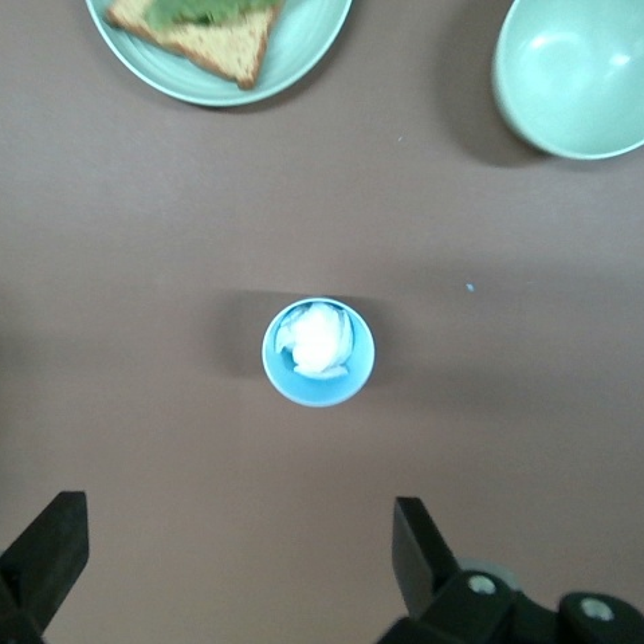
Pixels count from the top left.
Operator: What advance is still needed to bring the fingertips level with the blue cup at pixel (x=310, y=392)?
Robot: 221mm
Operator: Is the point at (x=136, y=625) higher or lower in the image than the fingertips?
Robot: lower
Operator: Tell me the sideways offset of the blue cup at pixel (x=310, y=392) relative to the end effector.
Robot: 37mm right
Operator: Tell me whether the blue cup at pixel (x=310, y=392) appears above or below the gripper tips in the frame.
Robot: above
